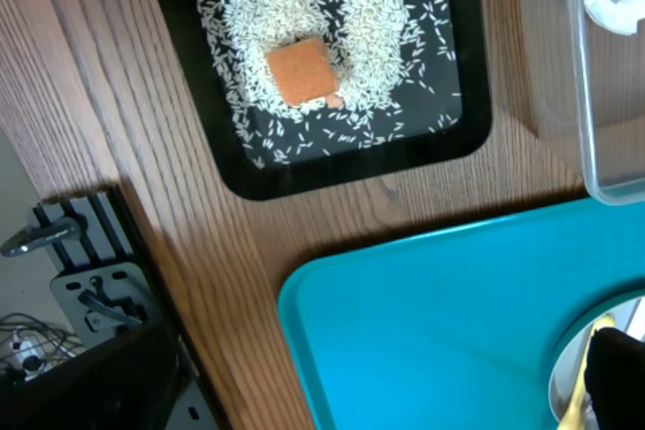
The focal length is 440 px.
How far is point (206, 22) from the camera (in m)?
0.287
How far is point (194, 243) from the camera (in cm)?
34.7
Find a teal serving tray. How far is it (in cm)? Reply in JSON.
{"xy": [429, 316], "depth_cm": 39.3}
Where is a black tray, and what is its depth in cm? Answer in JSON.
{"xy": [274, 182], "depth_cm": 32.5}
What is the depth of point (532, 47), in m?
0.312
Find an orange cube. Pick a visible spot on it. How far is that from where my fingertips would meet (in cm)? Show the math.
Where the fingertips would meet: pixel (377, 344), depth ~ 9.5 cm
Orange cube: pixel (301, 67), depth ~ 28.1 cm
Forward = object depth - fingertip depth = 28.1 - 9.5 = 18.6 cm
Right of the fingertips ~ -5.1 cm
Down from the fingertips ~ -11.2 cm
Total distance = sqrt(forward**2 + right**2 + down**2) = sqrt(18.6**2 + (-5.1)**2 + (-11.2)**2) = 22.3 cm
